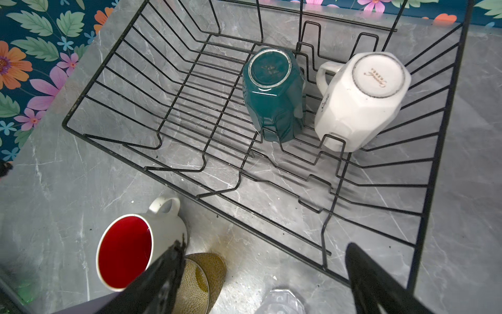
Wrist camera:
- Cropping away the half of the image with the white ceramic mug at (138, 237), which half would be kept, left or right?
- Right
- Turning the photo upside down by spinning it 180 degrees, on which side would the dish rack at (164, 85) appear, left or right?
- Right
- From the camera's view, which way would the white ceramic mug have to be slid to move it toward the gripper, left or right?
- Right
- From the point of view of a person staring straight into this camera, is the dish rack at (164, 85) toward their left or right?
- Right
